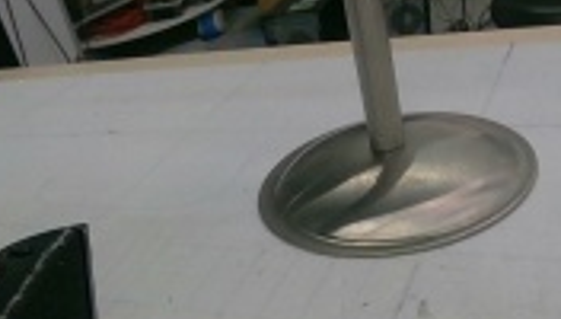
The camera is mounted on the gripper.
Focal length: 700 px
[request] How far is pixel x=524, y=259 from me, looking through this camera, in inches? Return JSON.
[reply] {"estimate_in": 11.5}
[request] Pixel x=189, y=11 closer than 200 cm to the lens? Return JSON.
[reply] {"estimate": false}
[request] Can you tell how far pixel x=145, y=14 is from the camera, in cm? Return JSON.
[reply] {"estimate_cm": 319.0}
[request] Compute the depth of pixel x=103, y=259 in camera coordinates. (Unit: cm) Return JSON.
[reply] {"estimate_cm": 37.0}
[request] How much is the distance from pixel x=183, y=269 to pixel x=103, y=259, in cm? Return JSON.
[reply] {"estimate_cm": 5.4}
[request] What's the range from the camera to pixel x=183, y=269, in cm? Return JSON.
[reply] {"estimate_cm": 34.4}
